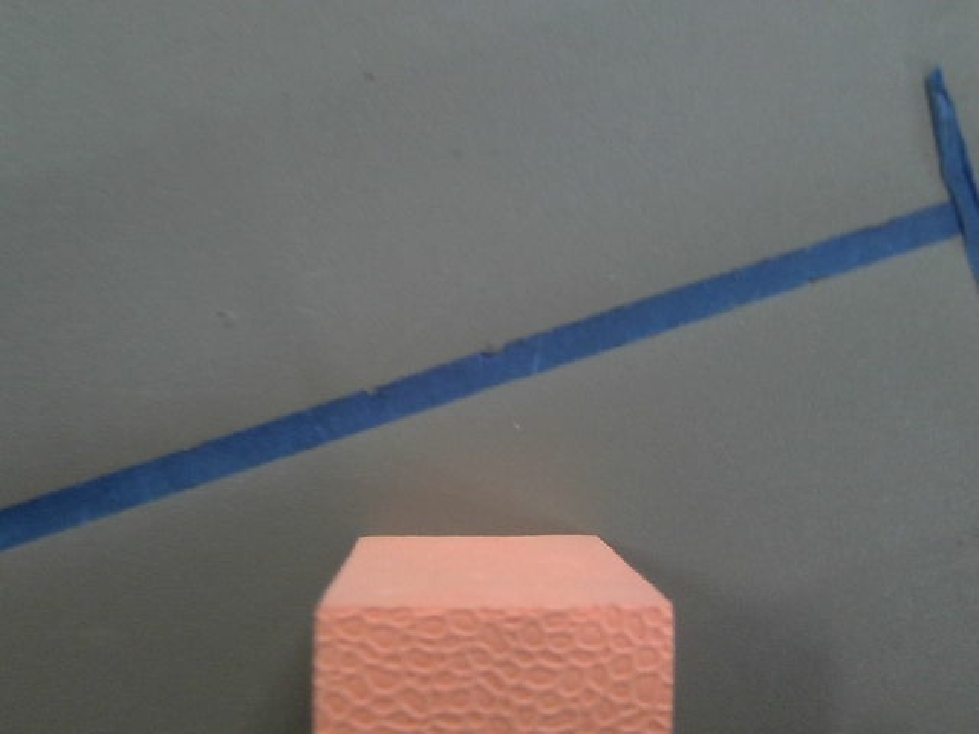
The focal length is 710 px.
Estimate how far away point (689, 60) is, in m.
0.19
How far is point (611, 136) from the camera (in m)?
0.19
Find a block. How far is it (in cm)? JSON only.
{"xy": [536, 633], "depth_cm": 11.8}
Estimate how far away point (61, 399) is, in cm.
17.5
